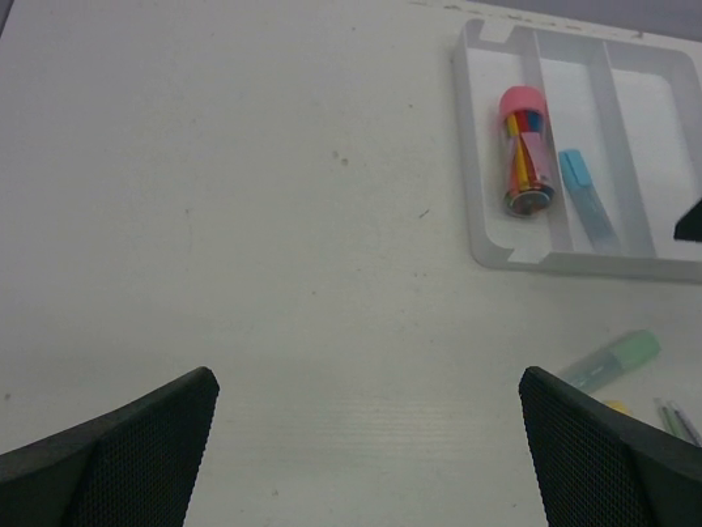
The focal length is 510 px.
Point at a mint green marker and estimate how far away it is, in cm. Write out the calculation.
Pixel: (633, 349)
Edges: (602, 348), (618, 376)
Size in the image = √((618 - 602)² + (376 - 348)²) = 32 px
True size ≈ 2.6 cm
Distance from the camera = focal length × true size / size in the image = 510 × 2.6 / 32 = 41.4 cm
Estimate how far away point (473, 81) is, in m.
0.52
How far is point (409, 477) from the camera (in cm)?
36.8
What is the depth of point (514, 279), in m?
0.44
